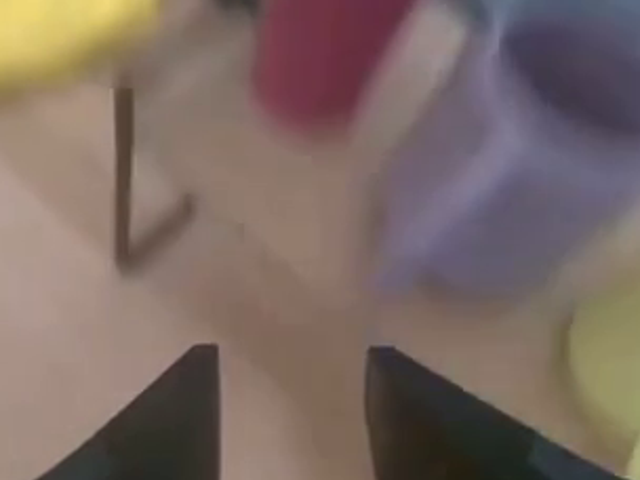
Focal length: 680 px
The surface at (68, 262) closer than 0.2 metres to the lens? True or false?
False.

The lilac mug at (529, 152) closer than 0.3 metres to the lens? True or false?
True.

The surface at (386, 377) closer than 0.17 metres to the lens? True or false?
True.

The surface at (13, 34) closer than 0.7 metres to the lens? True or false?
True.

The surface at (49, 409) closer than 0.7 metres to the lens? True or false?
True.

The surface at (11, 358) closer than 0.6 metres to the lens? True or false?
True.

